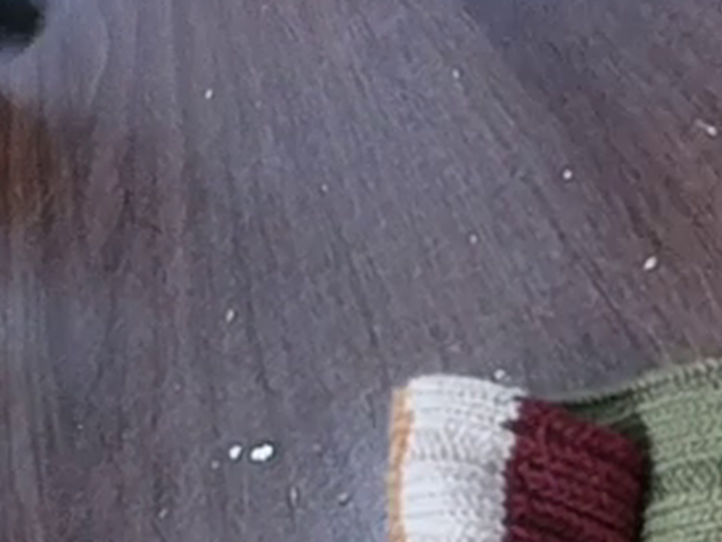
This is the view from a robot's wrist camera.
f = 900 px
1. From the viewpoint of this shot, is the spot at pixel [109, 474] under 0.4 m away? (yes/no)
yes
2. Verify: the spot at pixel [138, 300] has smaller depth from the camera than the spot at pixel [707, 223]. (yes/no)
no
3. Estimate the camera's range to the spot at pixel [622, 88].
0.133 m
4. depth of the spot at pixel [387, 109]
0.168 m
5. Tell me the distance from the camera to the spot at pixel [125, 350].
0.193 m
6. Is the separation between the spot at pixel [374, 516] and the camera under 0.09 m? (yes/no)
no
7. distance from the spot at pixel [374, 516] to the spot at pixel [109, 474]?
0.074 m
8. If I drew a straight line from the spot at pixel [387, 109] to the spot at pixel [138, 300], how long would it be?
0.072 m
